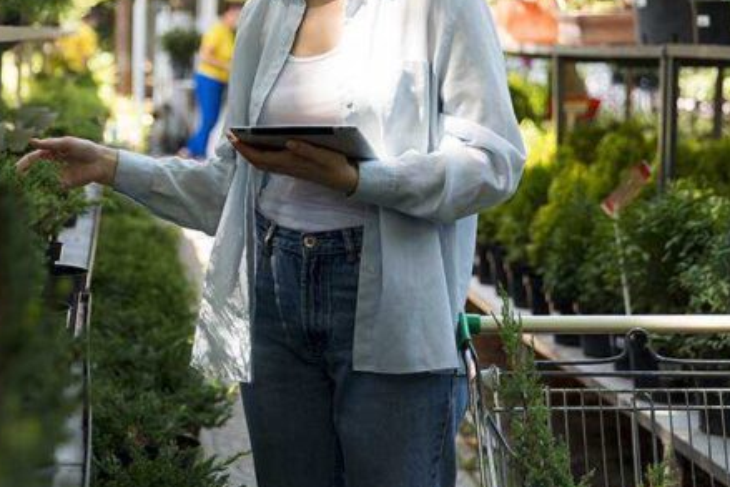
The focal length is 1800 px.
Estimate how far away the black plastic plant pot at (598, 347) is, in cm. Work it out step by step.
Opposite edges: (580, 345), (613, 345)
Real size ≈ 11.1 cm
Size in pixels = 613 - 580 = 33 px
Distance from the camera = focal length × real size / size in pixels = 1800 × 11.1 / 33 = 605.5 cm
